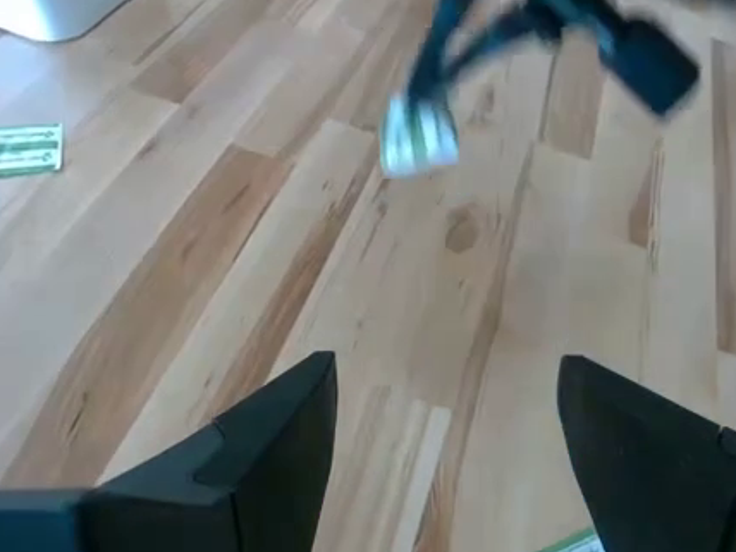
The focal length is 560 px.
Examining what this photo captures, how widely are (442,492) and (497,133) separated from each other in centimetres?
24.4

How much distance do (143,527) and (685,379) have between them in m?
0.306

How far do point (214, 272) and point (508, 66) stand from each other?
0.913 feet

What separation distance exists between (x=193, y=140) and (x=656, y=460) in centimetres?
33.0

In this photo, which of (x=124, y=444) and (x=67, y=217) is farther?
(x=67, y=217)

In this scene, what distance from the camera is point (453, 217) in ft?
1.087

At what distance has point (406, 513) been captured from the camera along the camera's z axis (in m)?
0.235

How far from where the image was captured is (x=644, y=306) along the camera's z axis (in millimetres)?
306

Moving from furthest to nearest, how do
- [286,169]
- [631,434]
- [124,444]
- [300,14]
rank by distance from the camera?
1. [300,14]
2. [286,169]
3. [124,444]
4. [631,434]

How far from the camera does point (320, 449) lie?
0.090 meters

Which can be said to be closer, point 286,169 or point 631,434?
point 631,434

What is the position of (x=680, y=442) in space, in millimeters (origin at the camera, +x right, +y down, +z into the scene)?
(40, 21, 67)

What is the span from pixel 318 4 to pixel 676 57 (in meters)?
0.298

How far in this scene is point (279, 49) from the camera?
1.336ft

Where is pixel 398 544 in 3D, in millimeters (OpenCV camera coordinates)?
(13, 111, 228)

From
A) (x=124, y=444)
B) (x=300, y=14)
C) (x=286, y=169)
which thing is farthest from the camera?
(x=300, y=14)

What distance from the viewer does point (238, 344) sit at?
27.4 centimetres

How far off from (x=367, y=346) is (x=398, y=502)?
0.076 metres

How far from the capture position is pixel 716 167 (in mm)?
381

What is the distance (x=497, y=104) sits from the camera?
396 mm

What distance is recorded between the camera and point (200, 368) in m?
0.265

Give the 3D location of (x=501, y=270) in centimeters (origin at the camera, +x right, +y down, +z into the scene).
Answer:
(7.6, -0.3, 31.2)

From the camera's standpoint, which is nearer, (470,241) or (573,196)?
(470,241)
